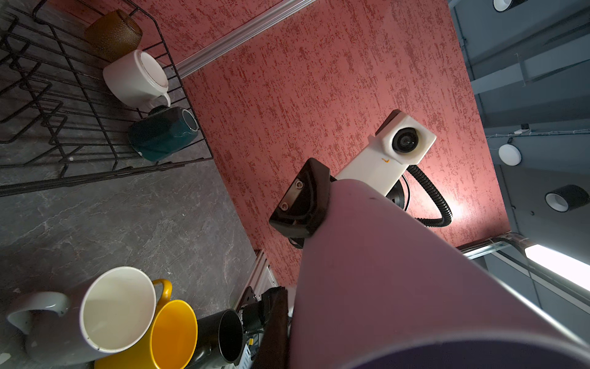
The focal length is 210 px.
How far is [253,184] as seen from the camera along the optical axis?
0.84m

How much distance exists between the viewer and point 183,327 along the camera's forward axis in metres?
0.32

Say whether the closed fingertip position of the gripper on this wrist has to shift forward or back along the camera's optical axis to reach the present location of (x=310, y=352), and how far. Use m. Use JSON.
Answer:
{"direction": "back", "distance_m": 0.041}

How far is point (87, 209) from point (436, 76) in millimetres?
986

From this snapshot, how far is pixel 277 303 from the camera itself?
3.31 inches

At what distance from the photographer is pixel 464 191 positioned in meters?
0.77

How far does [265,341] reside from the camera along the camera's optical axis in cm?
6.7

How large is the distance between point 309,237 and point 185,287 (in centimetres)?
44.9

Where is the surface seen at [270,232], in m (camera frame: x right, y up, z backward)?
(-0.093, -0.195, -0.873)

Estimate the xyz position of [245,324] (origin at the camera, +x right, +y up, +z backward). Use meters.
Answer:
(-0.120, -0.335, -0.528)

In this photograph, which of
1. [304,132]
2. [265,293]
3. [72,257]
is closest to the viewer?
[72,257]

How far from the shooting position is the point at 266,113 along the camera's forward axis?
2.599ft

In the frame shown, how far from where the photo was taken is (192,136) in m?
0.45

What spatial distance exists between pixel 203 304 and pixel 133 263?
0.620ft

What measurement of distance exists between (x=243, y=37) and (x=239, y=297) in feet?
2.65

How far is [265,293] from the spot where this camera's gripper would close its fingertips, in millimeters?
509

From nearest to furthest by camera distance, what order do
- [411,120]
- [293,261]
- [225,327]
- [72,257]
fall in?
[411,120], [72,257], [225,327], [293,261]

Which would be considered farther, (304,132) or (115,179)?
(304,132)

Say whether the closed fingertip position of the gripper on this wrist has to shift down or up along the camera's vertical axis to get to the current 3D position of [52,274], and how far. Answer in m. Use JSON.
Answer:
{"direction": "down", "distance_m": 0.057}

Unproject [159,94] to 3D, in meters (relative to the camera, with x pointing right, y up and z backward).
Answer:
(-0.289, 0.181, -0.452)

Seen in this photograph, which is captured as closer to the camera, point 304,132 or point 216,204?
point 216,204

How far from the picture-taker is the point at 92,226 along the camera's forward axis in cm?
32.4

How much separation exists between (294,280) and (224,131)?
0.65m

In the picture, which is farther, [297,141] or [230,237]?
[297,141]

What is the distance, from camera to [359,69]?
2.420 ft

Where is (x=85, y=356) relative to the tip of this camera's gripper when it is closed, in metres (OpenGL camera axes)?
(-0.205, -0.110, -0.112)

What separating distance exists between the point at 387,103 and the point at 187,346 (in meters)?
0.83
